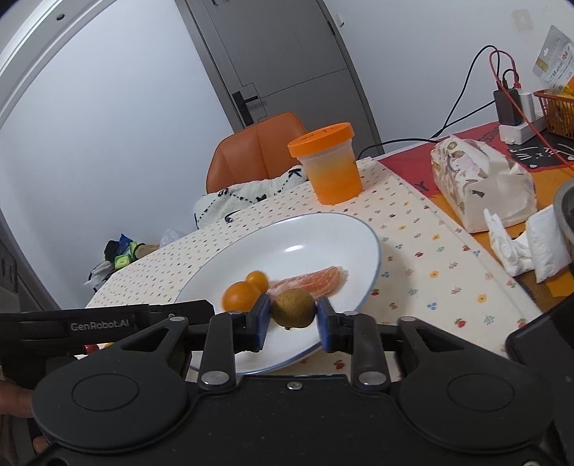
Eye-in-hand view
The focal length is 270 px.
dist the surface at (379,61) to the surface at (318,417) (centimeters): 149.7
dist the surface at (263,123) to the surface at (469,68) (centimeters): 77.6
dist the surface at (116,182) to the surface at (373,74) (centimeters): 186.1
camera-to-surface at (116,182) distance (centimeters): 162.7
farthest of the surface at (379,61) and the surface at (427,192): surface at (379,61)
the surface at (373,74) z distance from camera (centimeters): 126.3
